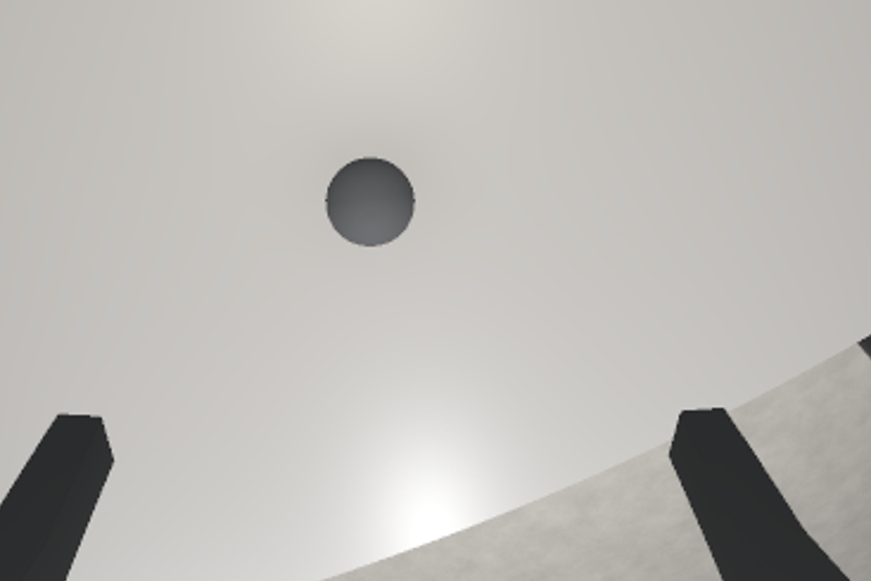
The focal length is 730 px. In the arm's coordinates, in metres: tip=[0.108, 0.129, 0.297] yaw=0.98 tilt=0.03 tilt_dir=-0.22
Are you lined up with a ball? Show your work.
Ball: pixel (371, 202)
Spot straight below the gripper: (382, 81)
Offset right in the image: about -0.005 m
Offset up in the image: about -0.042 m
Image right, in the arm's axes = (cos(yaw), sin(yaw)) = (cos(0.98), sin(0.98)) = (0.557, 0.830)
Image up, in the arm's axes = (-sin(yaw), cos(yaw)) = (-0.830, 0.557)
Move = offset right * image right + offset up * image up = -0.005 * (0.557, 0.830) + (-0.042) * (-0.830, 0.557) = (0.032, -0.028) m
Target = tip + move = (0.108, 0.129) + (0.032, -0.028) = (0.140, 0.101) m
Length of the move = sqrt(0.032^2 + (-0.028)^2) = 0.043 m
Lined up (within 0.02 m)? 0.043 >= 0.02, so no
